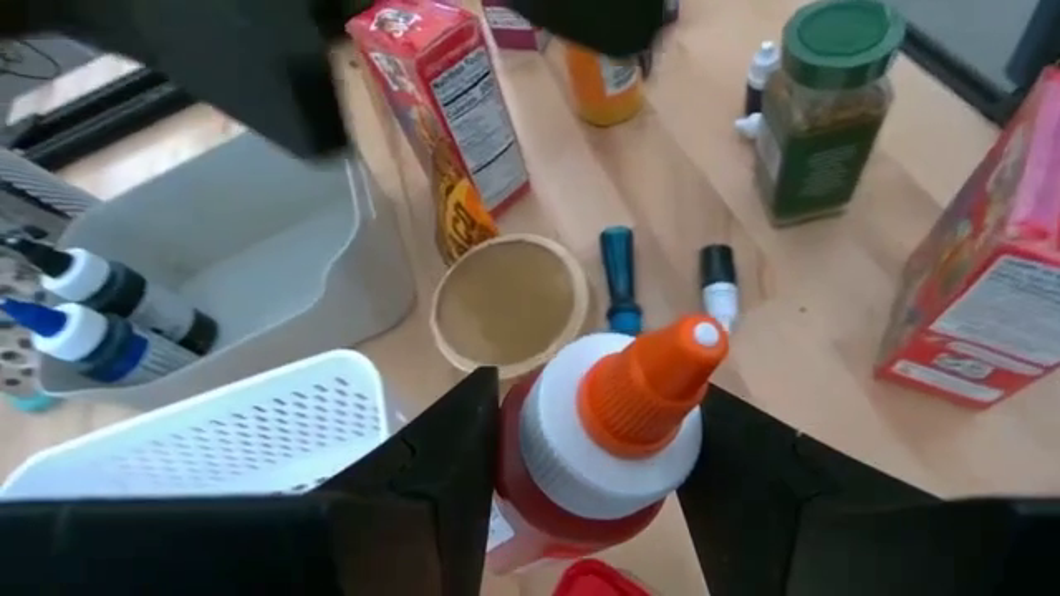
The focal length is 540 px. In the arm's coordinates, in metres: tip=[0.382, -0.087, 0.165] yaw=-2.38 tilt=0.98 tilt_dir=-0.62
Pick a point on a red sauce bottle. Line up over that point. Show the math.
Red sauce bottle: pixel (600, 432)
Going straight down, the gripper lands at: (659, 544)
Error right in the image ~ 0.007 m (measured parallel to the ground, though from here the point appears left of the landing spot)
Error up in the image ~ -0.019 m (measured parallel to the ground, though from here the point appears above the landing spot)
Image right, in the arm's axes = (cos(yaw), sin(yaw)) = (cos(-2.38), sin(-2.38)) = (-0.724, -0.690)
Image up, in the arm's axes = (-sin(yaw), cos(yaw)) = (0.690, -0.724)
Move = error right * image right + error up * image up = 0.007 * (-0.724, -0.690) + (-0.019) * (0.690, -0.724) = (-0.018, 0.009) m
Goal = tip + move = (0.382, -0.087) + (-0.018, 0.009) = (0.364, -0.078) m
Length of the move = sqrt((-0.018)**2 + 0.009**2) = 0.02012 m
Lined up to begin with (within 0.02 m)? 0.02012 >= 0.02, so no
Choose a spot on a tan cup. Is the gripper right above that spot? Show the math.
Tan cup: pixel (509, 305)
Going straight down, the gripper lands at: (659, 544)
Error right in the image ~ -0.036 m
Error up in the image ~ 0.065 m
Image right, in the arm's axes = (cos(yaw), sin(yaw)) = (cos(-2.38), sin(-2.38)) = (-0.724, -0.690)
Image up, in the arm's axes = (-sin(yaw), cos(yaw)) = (0.690, -0.724)
Move = error right * image right + error up * image up = -0.036 * (-0.724, -0.690) + 0.065 * (0.690, -0.724) = (0.071, -0.022) m
Goal = tip + move = (0.382, -0.087) + (0.071, -0.022) = (0.453, -0.109) m
Length of the move = sqrt(0.071**2 + (-0.022)**2) = 0.074 m
Lined up (within 0.02 m)? 0.074 >= 0.02, so no
